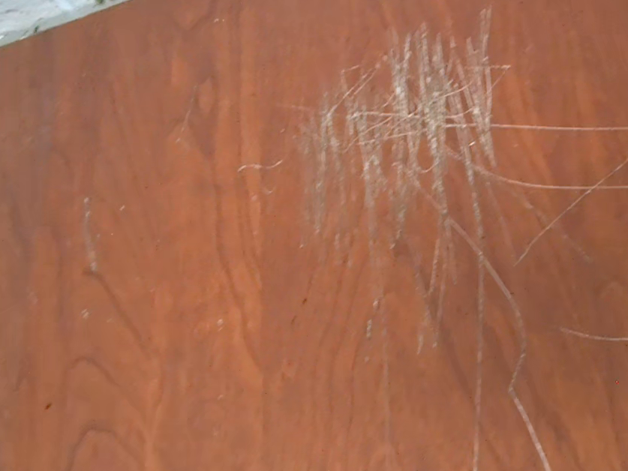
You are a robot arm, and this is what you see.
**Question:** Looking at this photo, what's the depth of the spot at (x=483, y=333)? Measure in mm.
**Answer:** 224 millimetres.

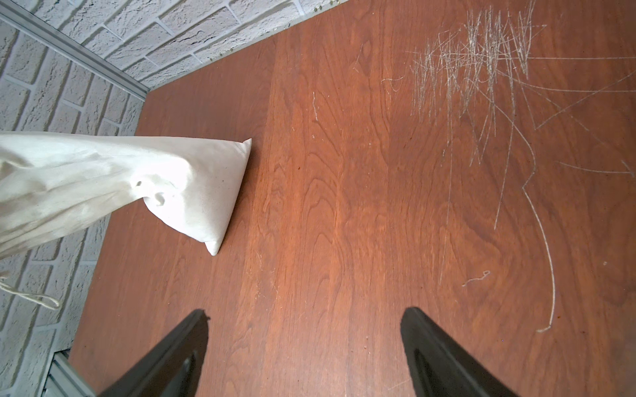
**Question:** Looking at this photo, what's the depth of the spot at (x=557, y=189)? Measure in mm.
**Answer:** 199 millimetres.

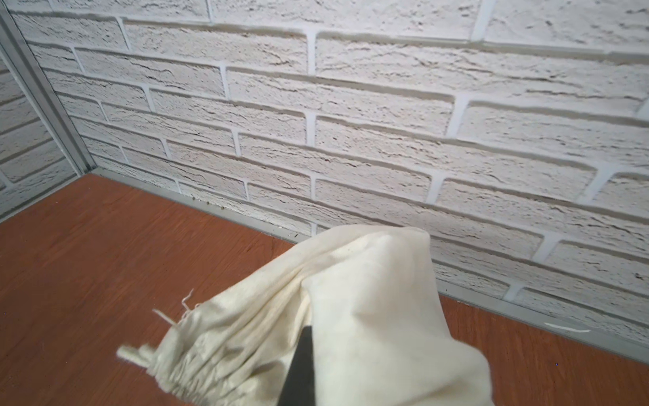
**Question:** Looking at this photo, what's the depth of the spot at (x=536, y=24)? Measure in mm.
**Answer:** 225 millimetres.

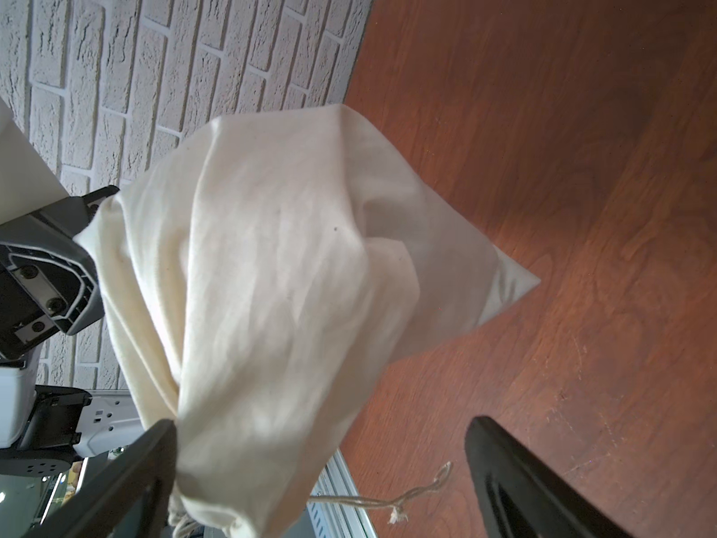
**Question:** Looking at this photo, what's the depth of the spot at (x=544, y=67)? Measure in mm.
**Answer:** 287 millimetres.

